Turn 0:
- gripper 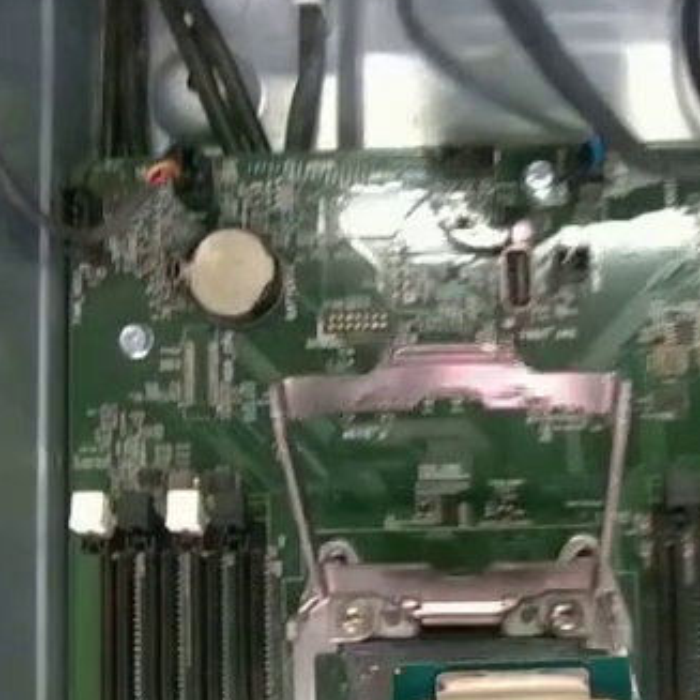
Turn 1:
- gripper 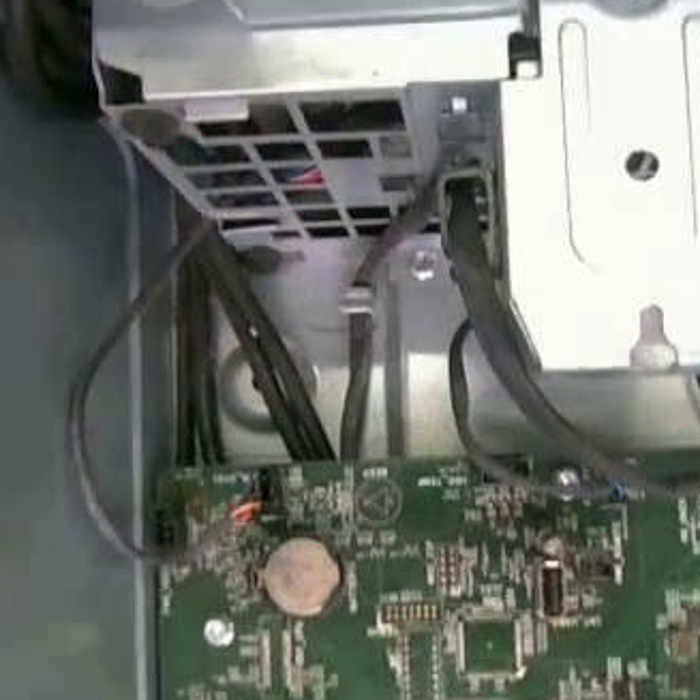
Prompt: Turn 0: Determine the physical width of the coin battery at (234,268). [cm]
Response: 2.0

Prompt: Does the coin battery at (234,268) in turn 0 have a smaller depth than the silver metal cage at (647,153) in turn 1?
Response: No

